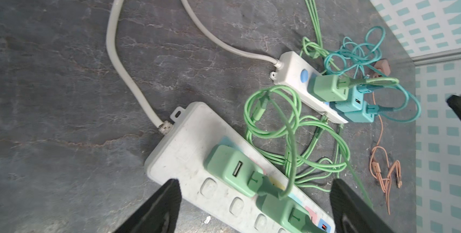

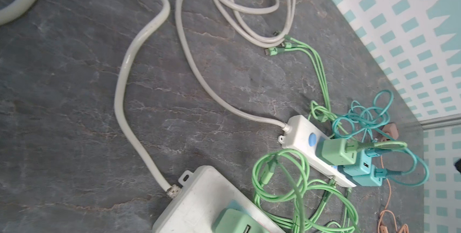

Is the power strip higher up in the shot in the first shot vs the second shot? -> Yes.
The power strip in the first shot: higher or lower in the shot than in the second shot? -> Higher.
